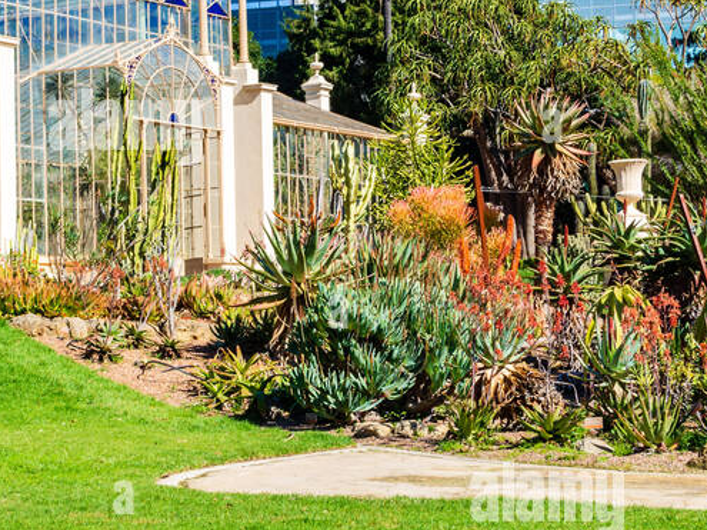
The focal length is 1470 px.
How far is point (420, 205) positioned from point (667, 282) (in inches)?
367

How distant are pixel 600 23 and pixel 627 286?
807 inches

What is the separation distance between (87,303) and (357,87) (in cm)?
2584

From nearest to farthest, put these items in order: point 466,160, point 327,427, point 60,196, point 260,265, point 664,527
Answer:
point 664,527 < point 327,427 < point 260,265 < point 60,196 < point 466,160

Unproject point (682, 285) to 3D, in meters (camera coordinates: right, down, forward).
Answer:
(3.79, 0.22, 18.05)

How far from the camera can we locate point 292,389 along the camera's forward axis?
53.5 ft

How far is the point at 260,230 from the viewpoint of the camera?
3430 centimetres

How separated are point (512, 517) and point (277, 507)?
160cm

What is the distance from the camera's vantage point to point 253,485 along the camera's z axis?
38.6ft

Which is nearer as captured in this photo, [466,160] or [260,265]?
[260,265]

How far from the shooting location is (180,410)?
1776 centimetres

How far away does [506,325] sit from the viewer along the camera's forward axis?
15810mm

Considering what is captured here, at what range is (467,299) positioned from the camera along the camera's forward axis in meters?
16.6

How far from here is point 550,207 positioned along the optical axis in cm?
3318

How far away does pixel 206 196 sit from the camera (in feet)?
105

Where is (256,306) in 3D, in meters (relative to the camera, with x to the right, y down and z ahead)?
(-1.30, 0.56, 19.74)

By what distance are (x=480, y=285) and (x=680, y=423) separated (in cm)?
324

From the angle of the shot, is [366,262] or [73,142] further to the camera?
[73,142]

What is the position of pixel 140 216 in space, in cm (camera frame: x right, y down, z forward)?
(-348, -79, 2397)

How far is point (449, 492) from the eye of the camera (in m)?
11.3

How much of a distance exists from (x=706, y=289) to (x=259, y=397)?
5.00 meters

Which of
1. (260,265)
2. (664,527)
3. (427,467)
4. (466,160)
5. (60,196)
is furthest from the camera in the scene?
(466,160)

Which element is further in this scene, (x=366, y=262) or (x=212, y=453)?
(x=366, y=262)
